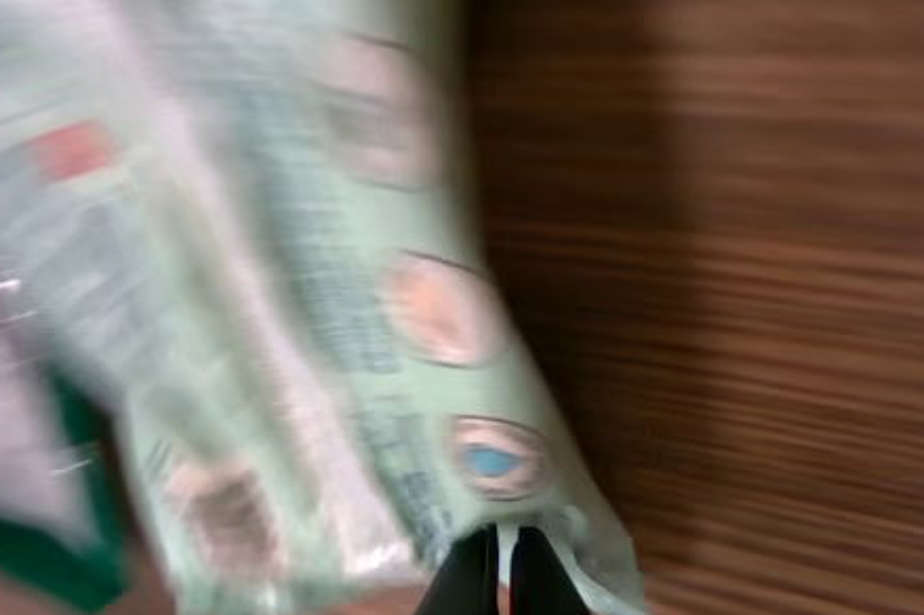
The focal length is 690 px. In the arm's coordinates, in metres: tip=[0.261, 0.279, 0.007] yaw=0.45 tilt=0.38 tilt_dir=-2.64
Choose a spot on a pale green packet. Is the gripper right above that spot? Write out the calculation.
Pale green packet: pixel (278, 36)
Going straight down, the gripper lands at: (539, 489)
Gap right in the picture ≈ -0.031 m
Gap up in the picture ≈ 0.067 m
Picture right, in the arm's axes = (cos(yaw), sin(yaw)) = (cos(0.45), sin(0.45)) = (0.900, 0.435)
Picture up, in the arm's axes = (-sin(yaw), cos(yaw)) = (-0.435, 0.900)
Move = gap right × picture right + gap up × picture up = -0.031 × (0.900, 0.435) + 0.067 × (-0.435, 0.900) = (-0.057, 0.047) m
New position = tip + move = (0.261, 0.279) + (-0.057, 0.047) = (0.204, 0.326) m
Length of the move = √((-0.057)² + 0.047²) = 0.074 m
Lined up (within 0.02 m)? 0.074 ≥ 0.02, so no
